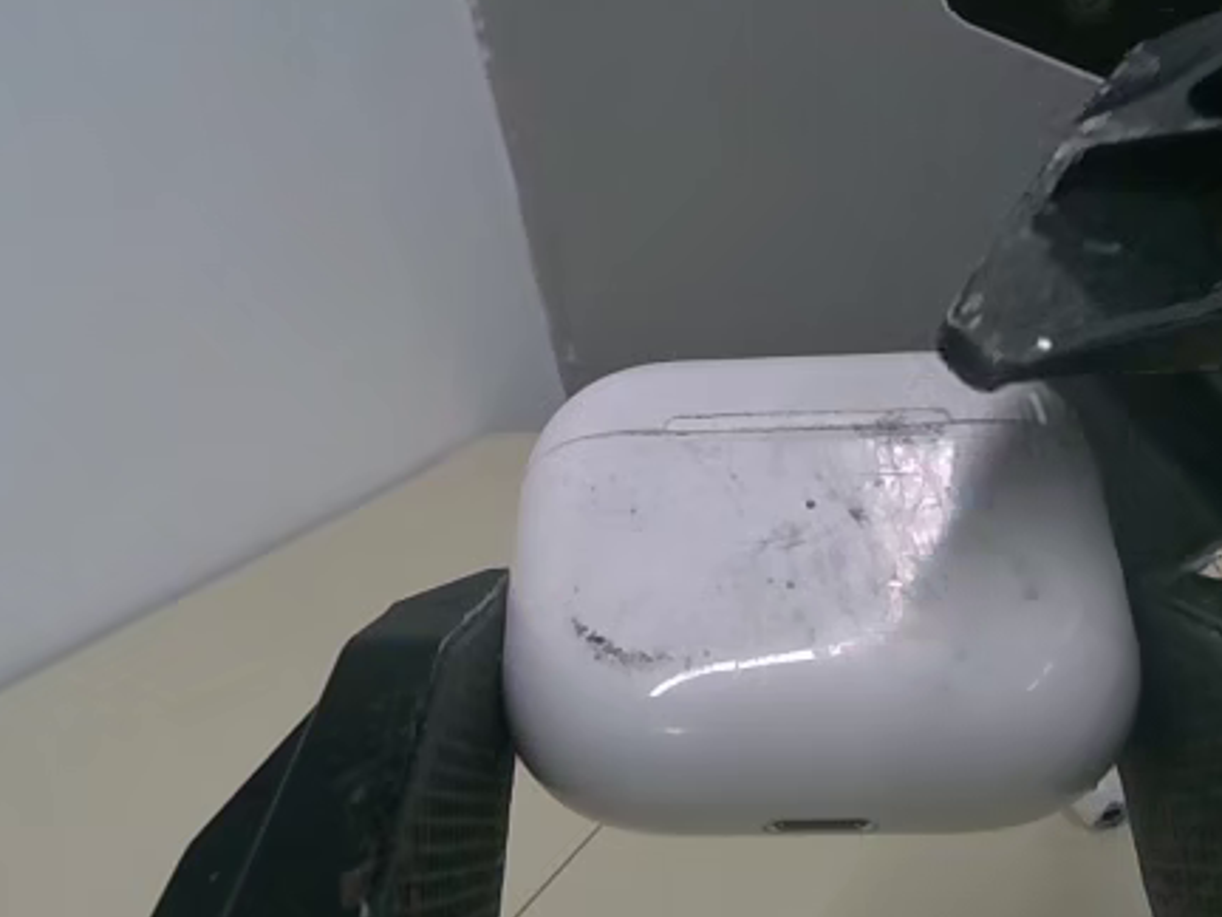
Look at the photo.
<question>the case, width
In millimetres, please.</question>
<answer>48 millimeters</answer>
